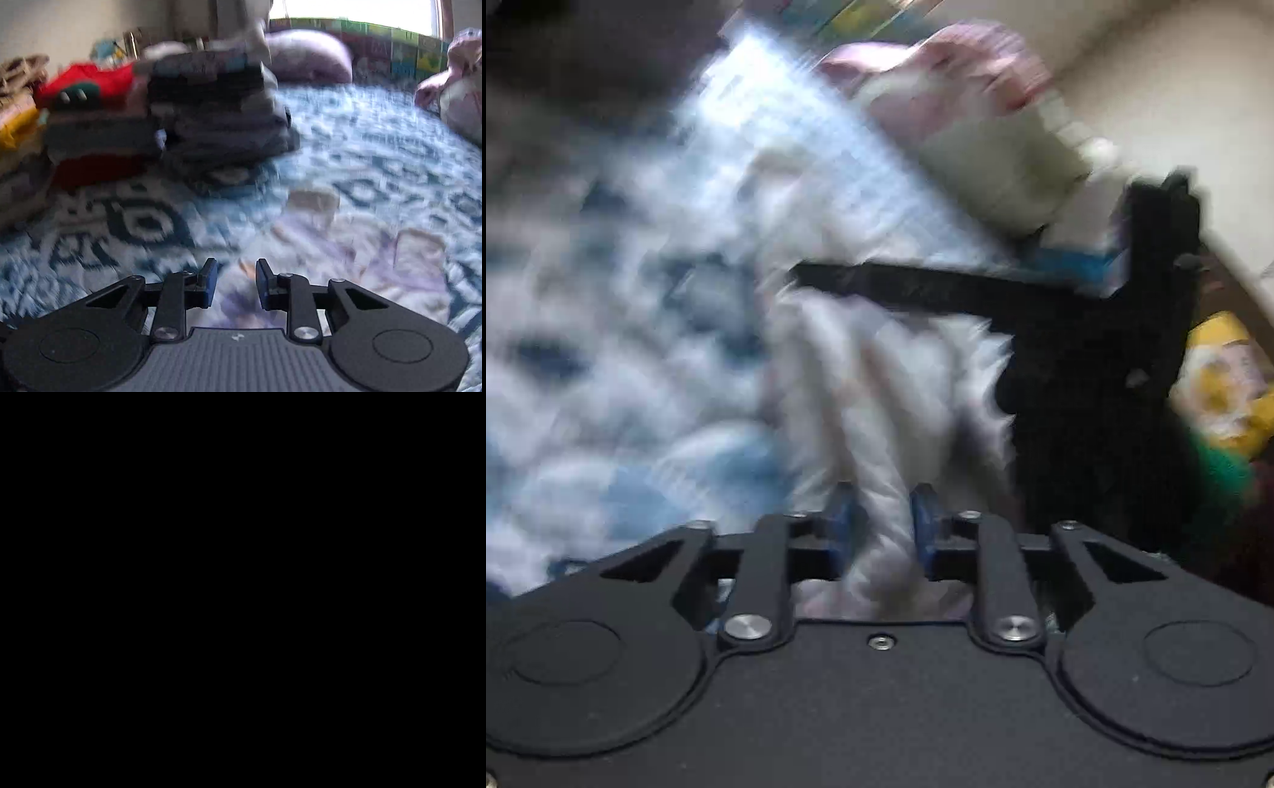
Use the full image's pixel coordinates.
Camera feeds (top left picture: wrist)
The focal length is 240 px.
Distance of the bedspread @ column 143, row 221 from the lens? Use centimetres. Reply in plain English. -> The estimated depth of the bedspread @ column 143, row 221 from the camera is 29.8 centimetres.
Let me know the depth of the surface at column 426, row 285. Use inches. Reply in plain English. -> The depth of the surface at column 426, row 285 is 6.8 inches.
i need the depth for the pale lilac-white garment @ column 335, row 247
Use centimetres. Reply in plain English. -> From where the picture was taken, the pale lilac-white garment @ column 335, row 247 is about 23.1 centimetres away.
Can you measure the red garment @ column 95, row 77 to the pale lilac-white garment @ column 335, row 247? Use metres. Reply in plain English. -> Measured in 3D, the distance from the red garment @ column 95, row 77 to the pale lilac-white garment @ column 335, row 247 is 0.478 metres.
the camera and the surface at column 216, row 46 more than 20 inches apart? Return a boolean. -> false
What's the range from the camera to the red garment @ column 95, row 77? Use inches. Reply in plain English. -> Measured from the camera, the red garment @ column 95, row 77 is 13.7 inches away.
